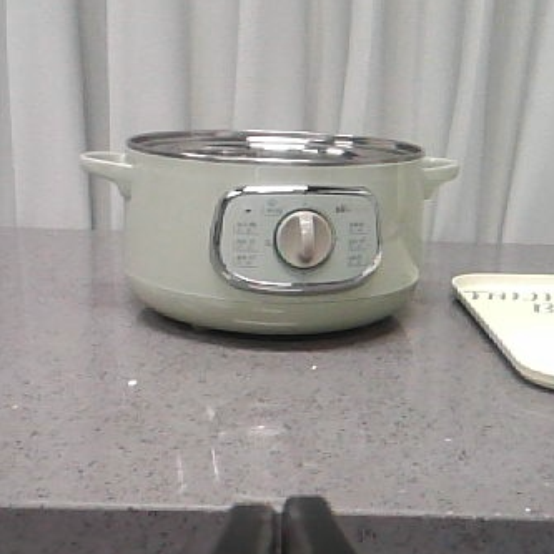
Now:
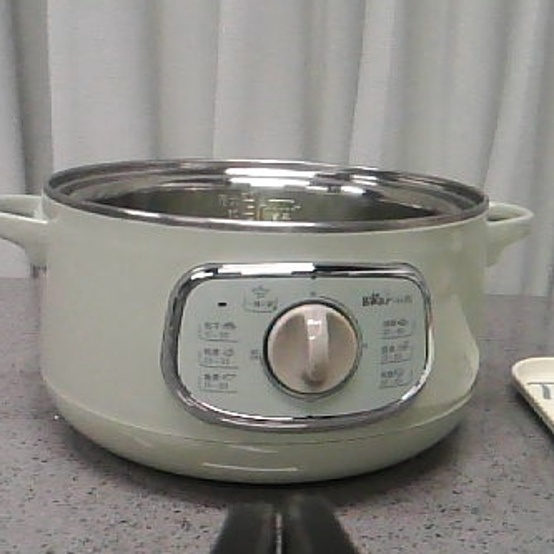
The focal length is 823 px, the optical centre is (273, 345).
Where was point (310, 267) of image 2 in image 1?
[303, 187]
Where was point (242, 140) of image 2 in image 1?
[256, 119]
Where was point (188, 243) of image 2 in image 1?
[226, 173]
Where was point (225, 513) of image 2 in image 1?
[249, 351]
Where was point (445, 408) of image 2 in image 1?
[393, 287]
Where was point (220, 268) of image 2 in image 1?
[246, 188]
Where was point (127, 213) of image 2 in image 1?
[186, 155]
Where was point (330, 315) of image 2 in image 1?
[315, 217]
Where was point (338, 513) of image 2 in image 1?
[322, 351]
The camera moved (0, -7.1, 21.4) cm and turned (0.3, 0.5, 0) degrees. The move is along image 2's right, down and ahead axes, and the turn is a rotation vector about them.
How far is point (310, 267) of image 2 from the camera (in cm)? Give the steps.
In image 1: (303, 187)
Lens distortion: small
Without the rotation = (303, 187) rotated by (-0.3, -0.5, 0) degrees = (296, 192)
Disparity in y = 192 - 267 = -75 px
Pixels from centre = 192 - 345 = -153 px
Depth = (focal length · move down - pixels from centre · move ahead) / disparity = (823 · (-7.1) - (-153) · 21.4) / (-75) = (-5843.3 - (-3274.2)) / (-75) = -2569.1 / (-75) = 34.3 cm
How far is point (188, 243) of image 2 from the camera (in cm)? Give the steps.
In image 1: (226, 173)
Lens distortion: small
Without the rotation = (226, 173) rotated by (-0.3, -0.5, 0) degrees = (219, 177)
Disparity in y = 177 - 243 = -66 px
Pixels from centre = 177 - 345 = -168 px
Depth = (focal length · move down - pixels from centre · move ahead) / disparity = (823 · (-7.1) - (-168) · 21.4) / (-66) = (-5843.3 - (-3595.2)) / (-66) = -2248.1 / (-66) = 34.1 cm
